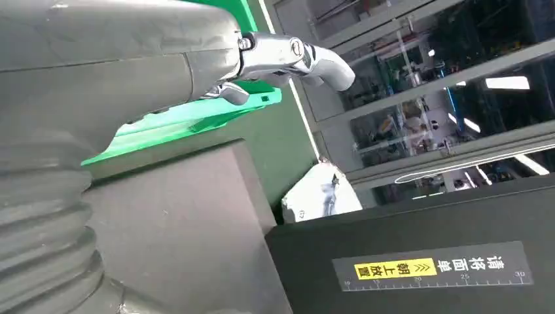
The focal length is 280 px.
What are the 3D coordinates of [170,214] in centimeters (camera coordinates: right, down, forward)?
(-11.1, 5.6, 27.9)

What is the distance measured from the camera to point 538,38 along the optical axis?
2090 mm

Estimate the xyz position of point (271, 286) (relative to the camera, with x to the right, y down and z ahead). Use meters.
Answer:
(-0.014, 0.181, 0.394)

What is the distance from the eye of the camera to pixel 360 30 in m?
2.501

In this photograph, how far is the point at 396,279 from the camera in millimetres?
335

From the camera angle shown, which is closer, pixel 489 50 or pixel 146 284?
pixel 146 284

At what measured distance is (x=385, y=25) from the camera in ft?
7.959

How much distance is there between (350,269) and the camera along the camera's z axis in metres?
0.359

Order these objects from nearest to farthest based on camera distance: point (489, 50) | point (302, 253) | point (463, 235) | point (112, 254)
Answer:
1. point (112, 254)
2. point (463, 235)
3. point (302, 253)
4. point (489, 50)

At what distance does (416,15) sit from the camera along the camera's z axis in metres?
2.314

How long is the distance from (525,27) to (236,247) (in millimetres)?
2813

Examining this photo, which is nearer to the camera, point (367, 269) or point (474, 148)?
point (367, 269)

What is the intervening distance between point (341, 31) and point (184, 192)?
265.1 centimetres

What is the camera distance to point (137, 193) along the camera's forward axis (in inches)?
9.97

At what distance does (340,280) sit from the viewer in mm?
368

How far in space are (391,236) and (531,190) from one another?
0.458 feet

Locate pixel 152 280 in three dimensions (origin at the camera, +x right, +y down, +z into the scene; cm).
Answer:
(-11.2, 10.7, 24.3)

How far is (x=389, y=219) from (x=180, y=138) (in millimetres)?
268

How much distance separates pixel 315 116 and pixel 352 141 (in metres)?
0.452

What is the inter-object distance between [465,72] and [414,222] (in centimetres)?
254.2

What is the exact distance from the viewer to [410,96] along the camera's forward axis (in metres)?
2.497

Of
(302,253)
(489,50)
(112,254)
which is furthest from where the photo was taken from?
(489,50)

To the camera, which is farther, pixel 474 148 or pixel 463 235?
pixel 474 148
